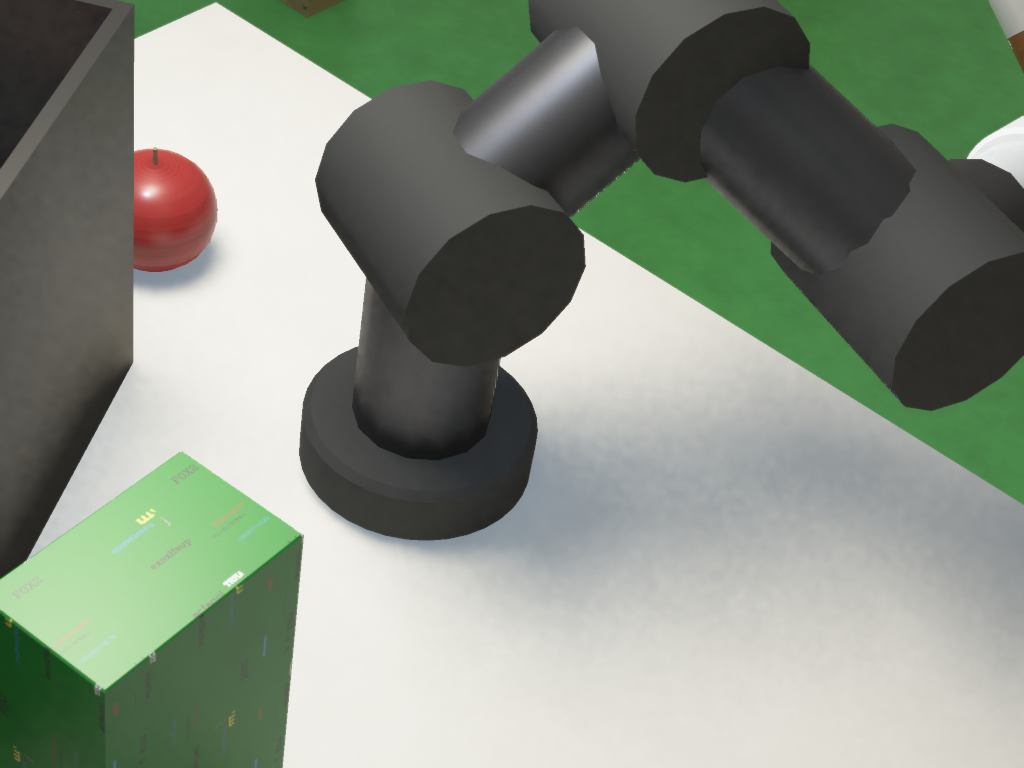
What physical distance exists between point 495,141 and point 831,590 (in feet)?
0.959

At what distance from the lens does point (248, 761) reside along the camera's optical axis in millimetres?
776

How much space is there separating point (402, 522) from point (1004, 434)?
1.517m

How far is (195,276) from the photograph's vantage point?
3.526ft

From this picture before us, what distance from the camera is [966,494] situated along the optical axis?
3.377ft

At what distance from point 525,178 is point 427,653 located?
0.745 ft

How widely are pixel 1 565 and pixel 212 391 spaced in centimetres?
17.5

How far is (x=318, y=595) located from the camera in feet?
3.008

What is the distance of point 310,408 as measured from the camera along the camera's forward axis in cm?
95.9

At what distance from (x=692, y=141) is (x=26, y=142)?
28.7 centimetres

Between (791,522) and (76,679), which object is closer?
(76,679)

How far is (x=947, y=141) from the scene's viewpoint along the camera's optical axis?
2.762m

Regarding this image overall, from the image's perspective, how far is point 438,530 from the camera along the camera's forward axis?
943 millimetres

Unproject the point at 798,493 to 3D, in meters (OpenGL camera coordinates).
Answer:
(0.151, -0.058, -1.012)

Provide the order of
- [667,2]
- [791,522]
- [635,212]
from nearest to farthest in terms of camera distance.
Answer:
[667,2] → [791,522] → [635,212]

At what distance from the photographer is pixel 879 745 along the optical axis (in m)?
0.896

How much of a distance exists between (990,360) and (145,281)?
1.522 ft

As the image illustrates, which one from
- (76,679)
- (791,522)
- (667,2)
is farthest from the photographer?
(791,522)

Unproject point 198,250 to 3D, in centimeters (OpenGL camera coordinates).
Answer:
(-17.2, 7.3, -105.6)

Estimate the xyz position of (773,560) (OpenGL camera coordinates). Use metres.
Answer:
(0.133, -0.089, -0.974)

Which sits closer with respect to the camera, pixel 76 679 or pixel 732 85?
pixel 76 679

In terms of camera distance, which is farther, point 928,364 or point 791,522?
point 791,522

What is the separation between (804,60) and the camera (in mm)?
854
